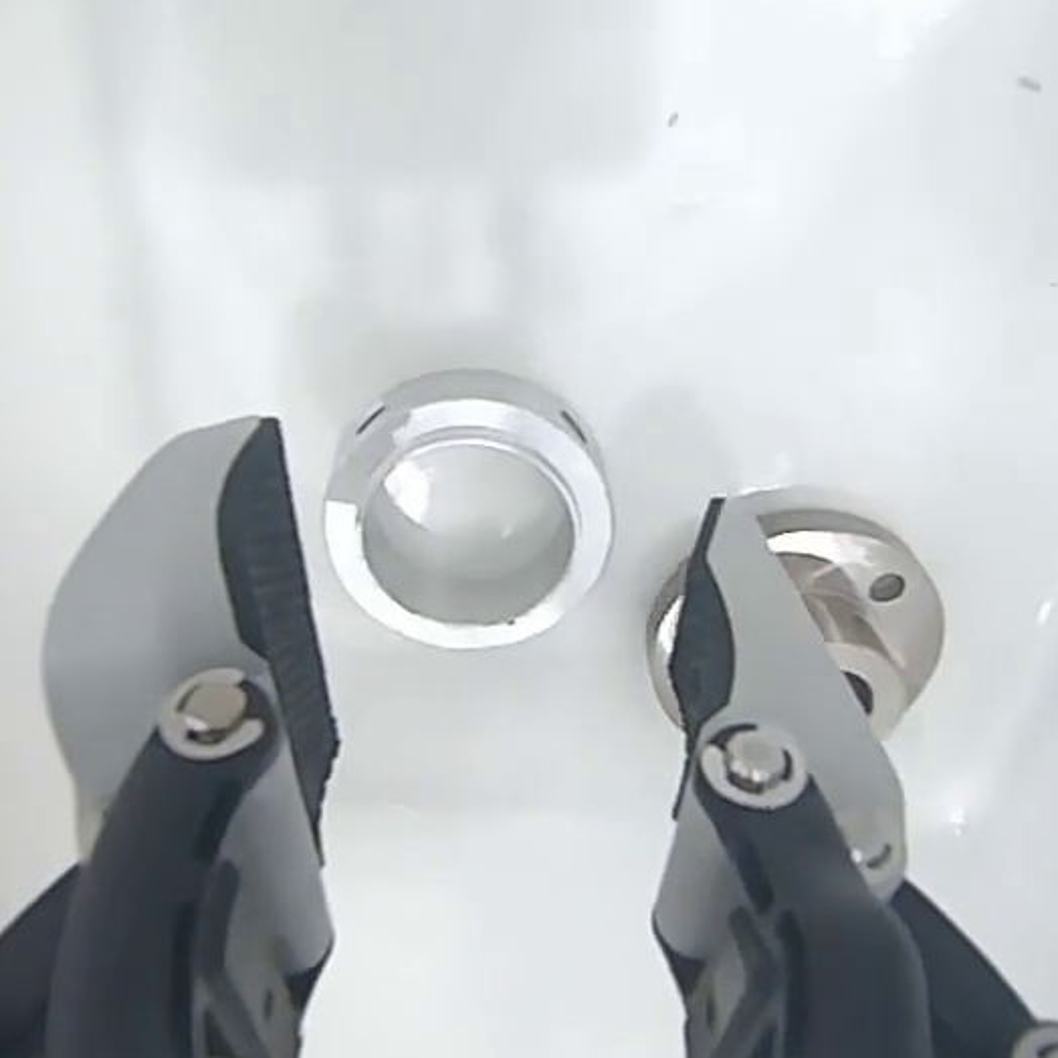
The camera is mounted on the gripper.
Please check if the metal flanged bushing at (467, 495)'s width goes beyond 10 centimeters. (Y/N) N
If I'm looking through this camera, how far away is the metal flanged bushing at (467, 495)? 18 centimeters
